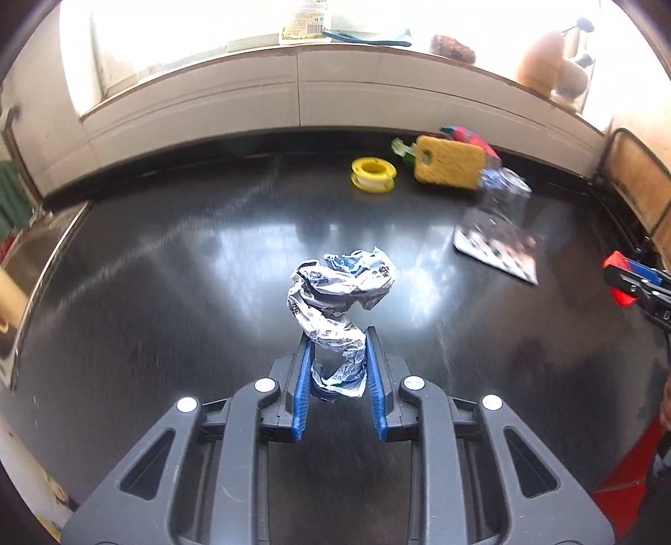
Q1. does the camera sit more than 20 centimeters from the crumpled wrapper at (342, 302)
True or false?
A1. false

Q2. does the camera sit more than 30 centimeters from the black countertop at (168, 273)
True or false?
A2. false

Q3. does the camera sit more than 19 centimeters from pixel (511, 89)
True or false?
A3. true

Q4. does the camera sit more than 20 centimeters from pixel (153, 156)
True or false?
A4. true

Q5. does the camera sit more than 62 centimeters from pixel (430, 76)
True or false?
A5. false

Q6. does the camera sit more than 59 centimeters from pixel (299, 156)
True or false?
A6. false

